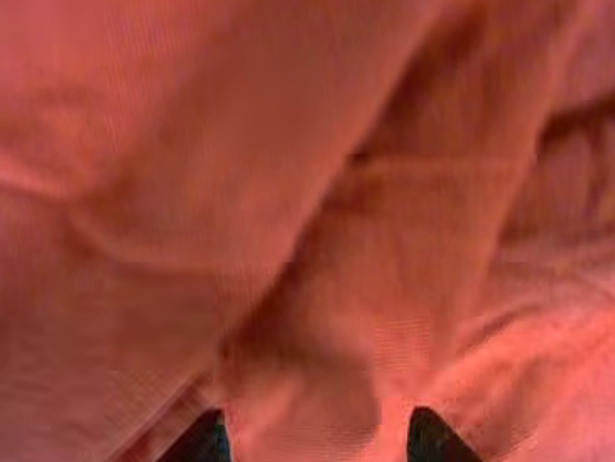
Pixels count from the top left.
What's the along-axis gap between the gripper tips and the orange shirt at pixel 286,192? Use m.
0.032 m.

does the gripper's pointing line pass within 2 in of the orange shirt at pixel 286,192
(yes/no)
Yes.

